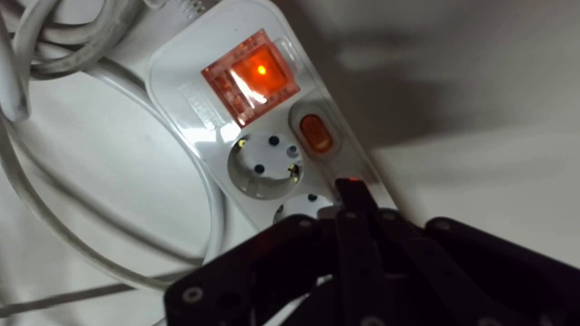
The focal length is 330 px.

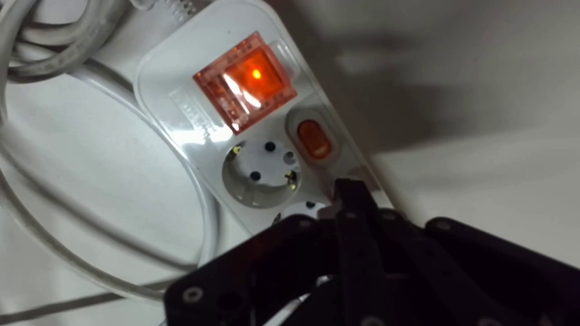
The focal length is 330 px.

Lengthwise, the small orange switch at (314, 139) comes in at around 2.2 centimetres.
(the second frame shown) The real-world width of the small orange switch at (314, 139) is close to 1.2 centimetres.
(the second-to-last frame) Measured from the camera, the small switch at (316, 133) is 16.8 centimetres away.
